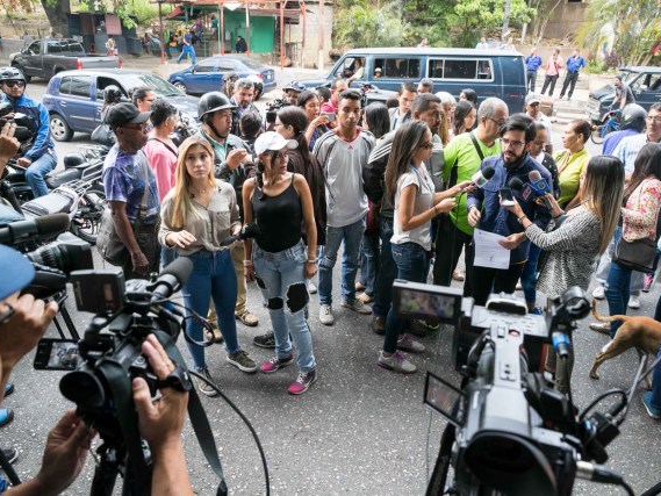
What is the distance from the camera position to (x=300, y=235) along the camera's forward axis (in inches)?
135

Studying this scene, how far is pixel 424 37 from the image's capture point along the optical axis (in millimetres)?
21602

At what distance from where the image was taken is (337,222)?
432 centimetres

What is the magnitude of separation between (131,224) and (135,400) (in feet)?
8.19

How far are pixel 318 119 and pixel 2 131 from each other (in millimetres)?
2833

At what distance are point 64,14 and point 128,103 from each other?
2547 centimetres

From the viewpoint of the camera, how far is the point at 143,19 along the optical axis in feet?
85.3

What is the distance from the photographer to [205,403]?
3.41 metres

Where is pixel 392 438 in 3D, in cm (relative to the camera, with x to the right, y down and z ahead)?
(38, 118, 310)

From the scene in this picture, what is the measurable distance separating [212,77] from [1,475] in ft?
46.9

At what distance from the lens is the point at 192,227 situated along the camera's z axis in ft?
10.5

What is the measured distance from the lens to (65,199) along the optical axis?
17.0 ft

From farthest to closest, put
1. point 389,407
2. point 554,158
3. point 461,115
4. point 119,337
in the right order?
point 461,115 → point 554,158 → point 389,407 → point 119,337

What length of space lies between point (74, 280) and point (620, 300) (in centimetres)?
384

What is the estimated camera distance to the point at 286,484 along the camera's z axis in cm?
277

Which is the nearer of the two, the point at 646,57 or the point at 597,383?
the point at 597,383

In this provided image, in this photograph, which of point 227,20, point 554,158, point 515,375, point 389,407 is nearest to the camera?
point 515,375

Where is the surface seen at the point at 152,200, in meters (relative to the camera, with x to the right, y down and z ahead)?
(-1.27, -0.34, 3.65)

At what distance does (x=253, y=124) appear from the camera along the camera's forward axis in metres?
4.95

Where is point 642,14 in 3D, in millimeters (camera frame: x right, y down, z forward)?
(11145, -8328, 17627)

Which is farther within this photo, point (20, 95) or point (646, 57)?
point (646, 57)

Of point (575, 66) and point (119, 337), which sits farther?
point (575, 66)

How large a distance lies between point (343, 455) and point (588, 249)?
6.78 feet
